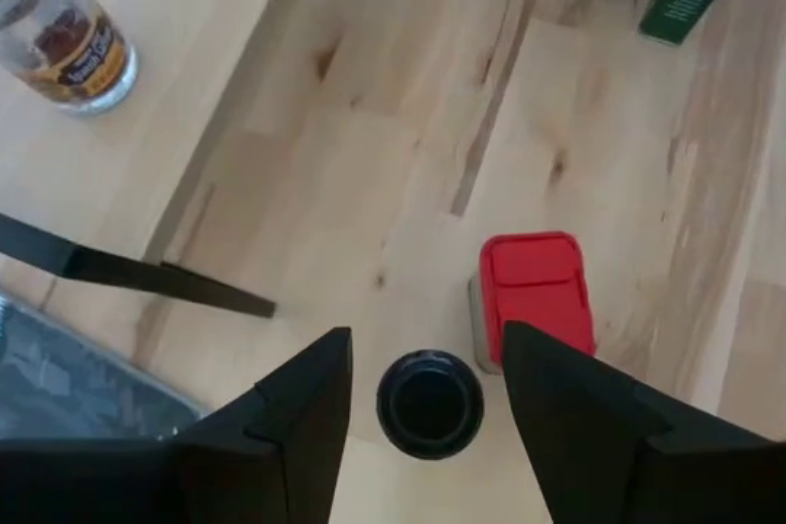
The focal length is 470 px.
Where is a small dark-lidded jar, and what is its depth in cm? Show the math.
Location: (431, 403)
Edges: (430, 350), (430, 459)
Span in the image = 459 − 350 = 109 px
True span ≈ 4.3 cm
Distance = focal length × true span ÷ span in the image = 470 × 4.3 ÷ 109 = 18.5 cm
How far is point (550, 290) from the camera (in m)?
0.220
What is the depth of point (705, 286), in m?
0.293
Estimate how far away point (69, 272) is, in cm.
14.0
